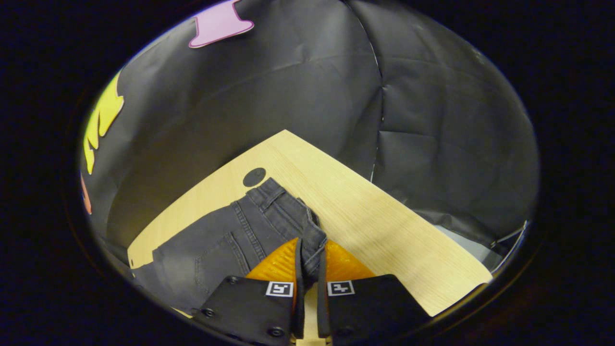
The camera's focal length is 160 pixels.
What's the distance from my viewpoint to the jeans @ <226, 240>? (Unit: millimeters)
about 184mm
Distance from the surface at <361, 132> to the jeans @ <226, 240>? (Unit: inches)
about 21.8in
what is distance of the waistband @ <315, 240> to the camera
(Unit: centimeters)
about 13.5cm
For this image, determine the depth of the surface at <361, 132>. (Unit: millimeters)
about 529mm
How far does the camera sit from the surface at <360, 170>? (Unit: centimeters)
about 67.5cm
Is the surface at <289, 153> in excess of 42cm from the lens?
no
